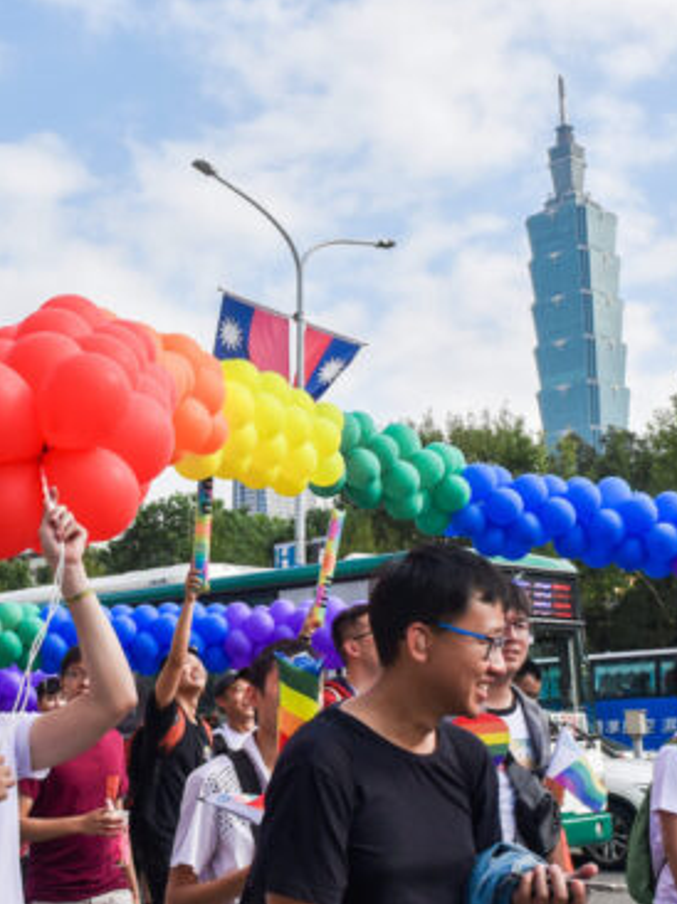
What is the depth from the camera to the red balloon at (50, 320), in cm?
632.4
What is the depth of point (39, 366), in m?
5.754
